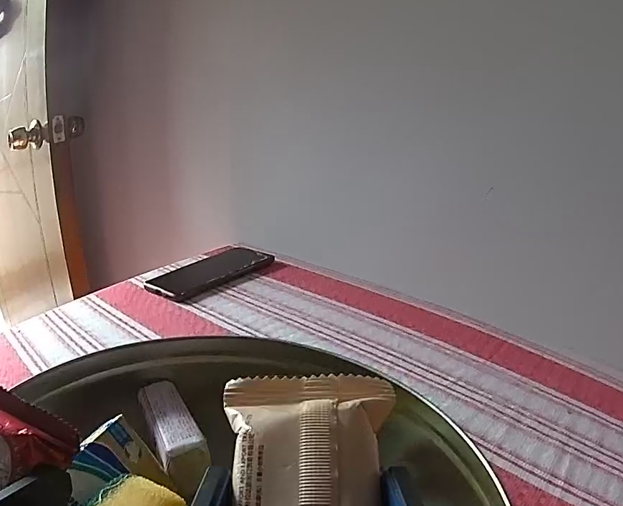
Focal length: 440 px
Along the camera's viewing axis, the tan packet located at column 307, row 493 is 9.4 centimeters out.
The range from the camera to the spot at pixel column 106, row 47 is 74.2 centimeters.
Relative to the camera, the spot at pixel column 8, row 214 sits at a depth of 94.9 centimeters.
In camera coordinates, the spot at pixel column 159, row 447 has a depth of 21.5 centimeters.
